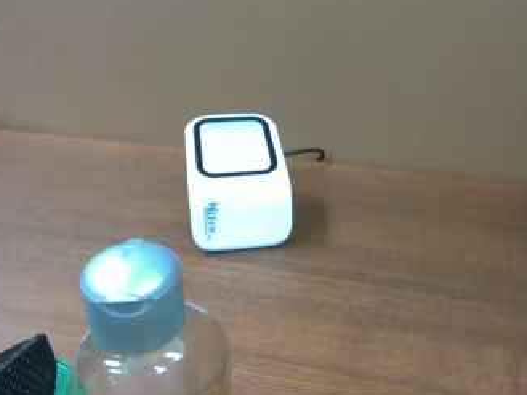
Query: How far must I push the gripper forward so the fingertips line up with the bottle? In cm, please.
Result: roughly 5.3cm
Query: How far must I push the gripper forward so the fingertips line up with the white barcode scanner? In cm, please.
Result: roughly 35.0cm
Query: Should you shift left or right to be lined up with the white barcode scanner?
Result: left
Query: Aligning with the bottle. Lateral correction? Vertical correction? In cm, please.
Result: left 5.2cm / down 6.3cm
